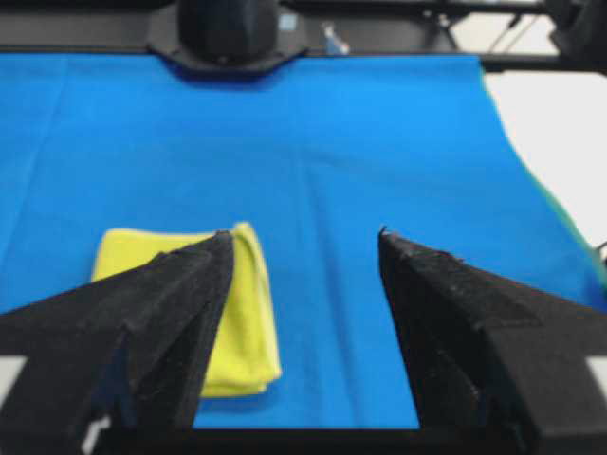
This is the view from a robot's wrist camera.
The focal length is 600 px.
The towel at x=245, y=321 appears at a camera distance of 46.1cm.
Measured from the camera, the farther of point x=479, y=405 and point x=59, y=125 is point x=59, y=125.
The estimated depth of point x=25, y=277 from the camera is 51.9cm.
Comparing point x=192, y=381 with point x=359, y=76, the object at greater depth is point x=359, y=76.
